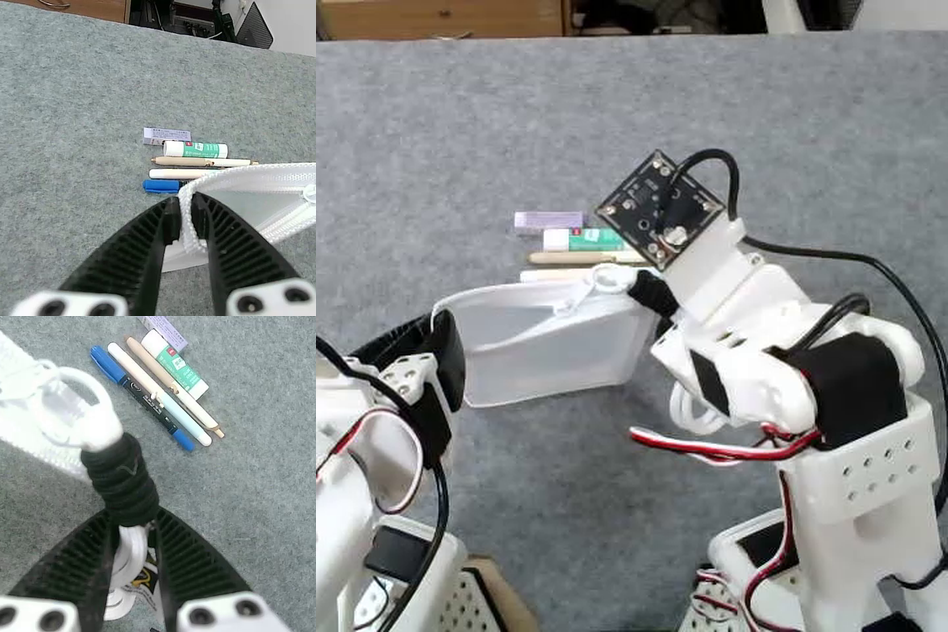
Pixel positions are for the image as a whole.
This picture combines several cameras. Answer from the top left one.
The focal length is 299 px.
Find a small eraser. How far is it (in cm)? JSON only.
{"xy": [159, 135], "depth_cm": 34.5}
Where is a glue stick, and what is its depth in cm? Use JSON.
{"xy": [194, 149], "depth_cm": 34.7}
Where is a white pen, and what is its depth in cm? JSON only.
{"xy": [182, 173], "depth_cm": 32.6}
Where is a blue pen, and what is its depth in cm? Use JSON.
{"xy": [161, 186], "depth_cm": 31.5}
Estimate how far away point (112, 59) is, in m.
0.375
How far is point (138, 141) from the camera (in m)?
0.337
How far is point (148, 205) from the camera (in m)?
0.309
